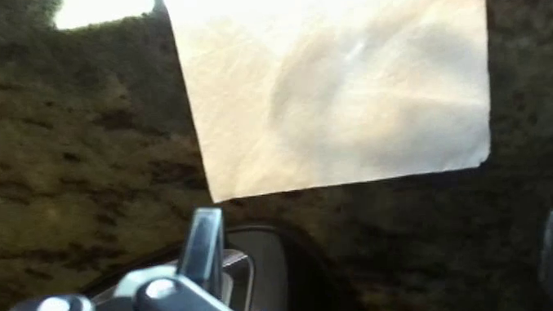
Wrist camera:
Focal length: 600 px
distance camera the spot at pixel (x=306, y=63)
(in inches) 12.6 inches
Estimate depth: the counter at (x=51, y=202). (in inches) 14.2 inches
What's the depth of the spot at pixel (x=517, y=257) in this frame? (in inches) 14.5 inches
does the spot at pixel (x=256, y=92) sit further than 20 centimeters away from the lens Yes
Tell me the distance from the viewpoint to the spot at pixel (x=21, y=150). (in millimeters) 347 millimeters
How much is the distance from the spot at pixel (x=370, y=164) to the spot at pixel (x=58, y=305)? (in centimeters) 25.3 centimeters
